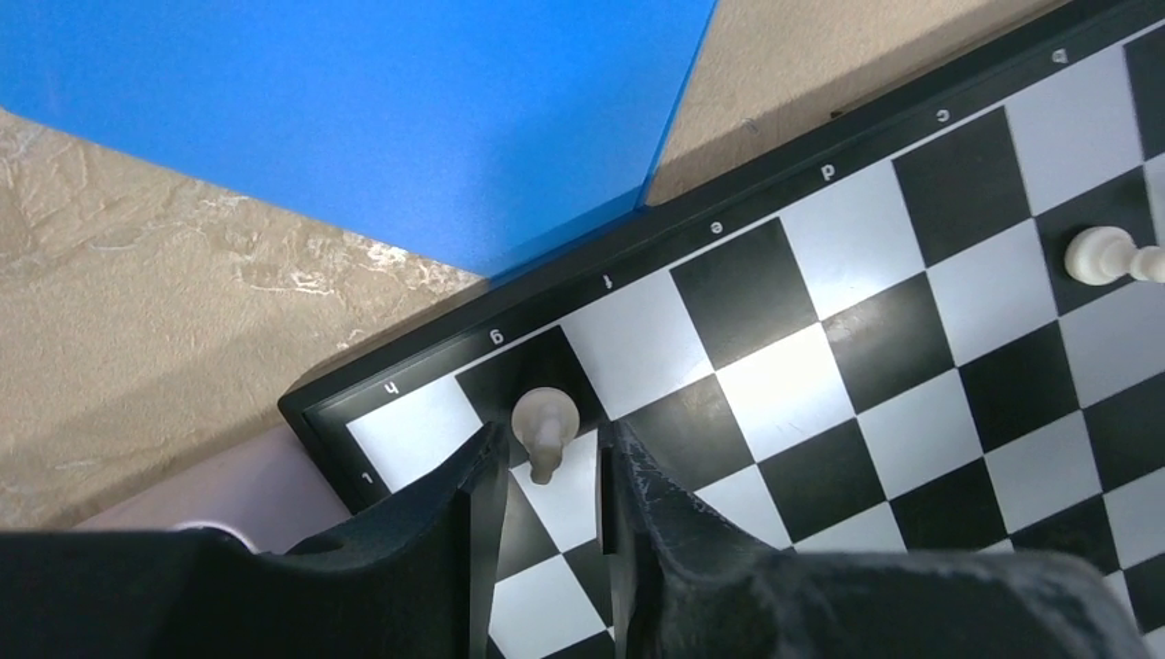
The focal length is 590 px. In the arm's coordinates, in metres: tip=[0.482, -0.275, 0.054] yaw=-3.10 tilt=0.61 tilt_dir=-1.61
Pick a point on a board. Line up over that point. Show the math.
Board: pixel (859, 363)
Going straight down, the gripper lands at: (560, 434)
Gap right in the image ~ 0.084 m
Gap up in the image ~ 0.015 m
Image right, in the arm's axes = (cos(yaw), sin(yaw)) = (cos(-3.10), sin(-3.10)) = (-0.999, -0.042)
Image up, in the arm's axes = (-sin(yaw), cos(yaw)) = (0.042, -0.999)
Move = gap right * image right + gap up * image up = 0.084 * (-0.999, -0.042) + 0.015 * (0.042, -0.999) = (-0.083, -0.019) m
New position = tip + move = (0.482, -0.275) + (-0.083, -0.019) = (0.399, -0.294) m
Distance to move = sqrt((-0.083)**2 + (-0.019)**2) = 0.085 m
Lined up already (within 0.02 m)? 0.085 >= 0.02, so no
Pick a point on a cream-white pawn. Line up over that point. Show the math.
Cream-white pawn: pixel (1102, 257)
Going straight down, the gripper lands at: (560, 434)
Gap right in the image ~ 0.142 m
Gap up in the image ~ 0.045 m
Image right, in the arm's axes = (cos(yaw), sin(yaw)) = (cos(-3.10), sin(-3.10)) = (-0.999, -0.042)
Image up, in the arm's axes = (-sin(yaw), cos(yaw)) = (0.042, -0.999)
Move = gap right * image right + gap up * image up = 0.142 * (-0.999, -0.042) + 0.045 * (0.042, -0.999) = (-0.140, -0.051) m
New position = tip + move = (0.482, -0.275) + (-0.140, -0.051) = (0.342, -0.326) m
Distance to move = sqrt((-0.140)**2 + (-0.051)**2) = 0.149 m
Lined up already (within 0.02 m)? 0.149 >= 0.02, so no
